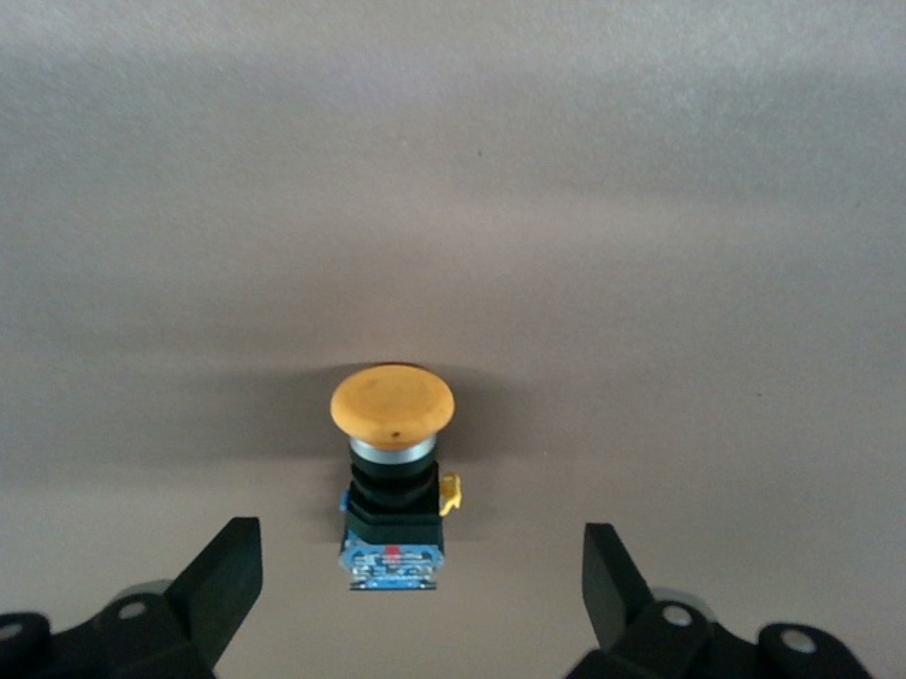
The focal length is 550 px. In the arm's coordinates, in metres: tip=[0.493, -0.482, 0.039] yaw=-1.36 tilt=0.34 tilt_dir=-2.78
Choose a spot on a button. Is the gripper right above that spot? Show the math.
Button: at (392, 476)
Spot straight below the gripper: (422, 503)
Error right in the picture ≈ -0.009 m
Error up in the picture ≈ 0.013 m
Picture right, in the arm's axes = (cos(yaw), sin(yaw)) = (cos(-1.36), sin(-1.36)) = (0.209, -0.978)
Picture up, in the arm's axes = (-sin(yaw), cos(yaw)) = (0.978, 0.209)
Move = error right × picture right + error up × picture up = -0.009 × (0.209, -0.978) + 0.013 × (0.978, 0.209) = (0.011, 0.012) m
New position = tip + move = (0.493, -0.482) + (0.011, 0.012) = (0.504, -0.470) m
Distance to move = √(0.011² + 0.012²) = 0.016 m
Lined up (within 0.02 m)? 0.016 < 0.02, so yes
